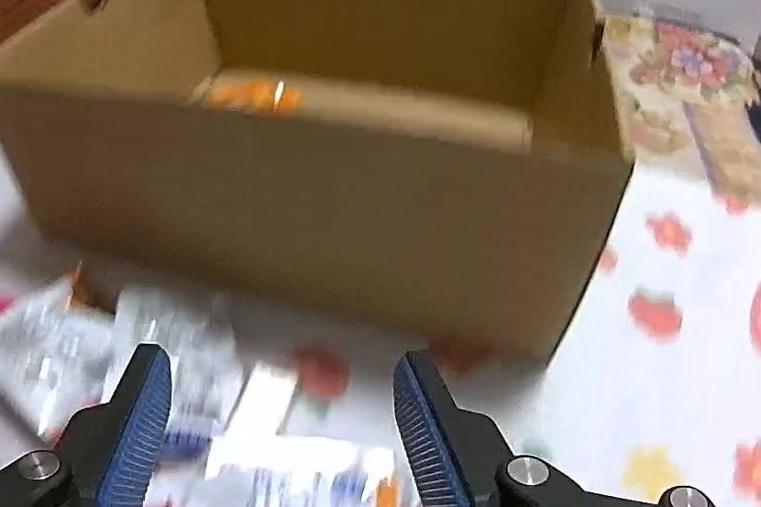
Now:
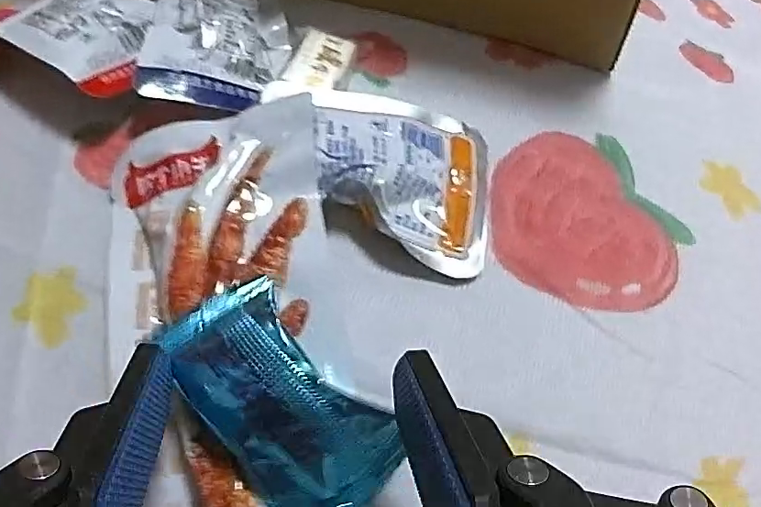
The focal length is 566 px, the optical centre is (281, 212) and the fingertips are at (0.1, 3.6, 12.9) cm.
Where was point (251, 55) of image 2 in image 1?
[202, 397]
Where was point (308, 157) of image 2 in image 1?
out of view
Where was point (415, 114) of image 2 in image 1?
[347, 462]
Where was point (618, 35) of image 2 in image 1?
[561, 326]
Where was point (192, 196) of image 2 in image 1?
out of view
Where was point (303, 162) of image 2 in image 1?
out of view
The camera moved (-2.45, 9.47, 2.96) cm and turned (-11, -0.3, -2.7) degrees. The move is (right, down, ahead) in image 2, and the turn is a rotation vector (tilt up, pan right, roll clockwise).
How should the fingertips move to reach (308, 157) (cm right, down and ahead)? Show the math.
In image 1: out of view, so can't triangulate
Depth ≈ 17.1 cm
Right of the camera = (x - centre x) * depth / focal length = (308 - 281) * 17.1 / 566 = 0.8 cm
Down from the camera = (y - centre y) * depth / focal length = (157 - 212) * 17.1 / 566 = -1.7 cm
From the fingertips = (right, down, depth) - fingertips = (0.8, -1.7, 17.1) - (0.1, 3.6, 12.9) = (0.7, -5.3, 4.2) cm
Would closing now pinch that exact spot? no
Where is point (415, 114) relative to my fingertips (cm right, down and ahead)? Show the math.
In image 1: (347, 462)
Lens distortion: too large to triangulate
Depth ≈ 19.5 cm
Right of the camera ≈ 4.8 cm
Down from the camera ≈ -3.5 cm
From the fingertips = (right, down, depth) - fingertips = (4.8, -3.5, 19.5) - (0.1, 3.6, 12.9) = (4.7, -7.1, 6.6) cm
Would closing now pinch that exact spot? no
